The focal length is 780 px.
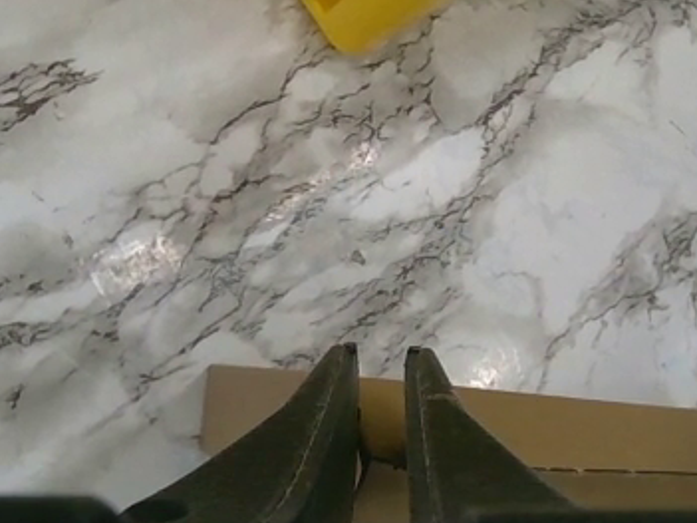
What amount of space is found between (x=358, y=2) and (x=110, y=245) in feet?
0.40

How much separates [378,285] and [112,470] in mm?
120

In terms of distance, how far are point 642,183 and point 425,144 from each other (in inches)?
4.94

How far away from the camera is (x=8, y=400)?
259 mm

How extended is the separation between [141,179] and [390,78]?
11.5 centimetres

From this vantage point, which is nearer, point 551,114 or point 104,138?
point 104,138

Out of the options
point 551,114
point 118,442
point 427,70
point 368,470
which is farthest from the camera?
point 551,114

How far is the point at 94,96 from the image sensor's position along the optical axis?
0.28m

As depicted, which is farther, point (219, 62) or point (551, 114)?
point (551, 114)

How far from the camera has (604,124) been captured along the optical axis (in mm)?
380

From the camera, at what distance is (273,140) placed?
30.9 cm

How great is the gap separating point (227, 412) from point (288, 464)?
19.6 cm

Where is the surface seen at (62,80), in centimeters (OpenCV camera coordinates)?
(-10.0, -6.3, 28.1)

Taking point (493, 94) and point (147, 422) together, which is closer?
point (147, 422)

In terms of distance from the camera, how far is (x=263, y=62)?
0.31 metres

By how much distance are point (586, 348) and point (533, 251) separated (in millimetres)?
53

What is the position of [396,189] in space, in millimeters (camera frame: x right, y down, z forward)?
(20, -30, 327)

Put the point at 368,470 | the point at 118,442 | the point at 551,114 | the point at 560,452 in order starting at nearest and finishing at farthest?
the point at 368,470 → the point at 560,452 → the point at 118,442 → the point at 551,114

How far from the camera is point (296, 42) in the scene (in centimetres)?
31.9

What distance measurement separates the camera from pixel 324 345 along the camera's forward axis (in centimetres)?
30.4

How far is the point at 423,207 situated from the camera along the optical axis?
33.1 cm

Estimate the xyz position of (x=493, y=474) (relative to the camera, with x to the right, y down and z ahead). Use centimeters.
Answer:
(1.6, 2.3, 8.5)

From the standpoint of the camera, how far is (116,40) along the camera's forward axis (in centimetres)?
29.0
